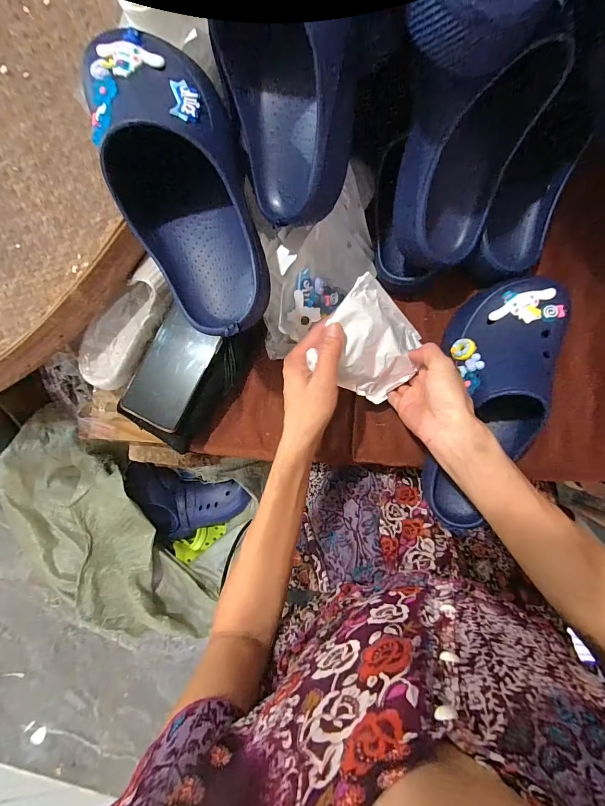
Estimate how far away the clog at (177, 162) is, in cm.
30.9
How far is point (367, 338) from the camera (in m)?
0.36
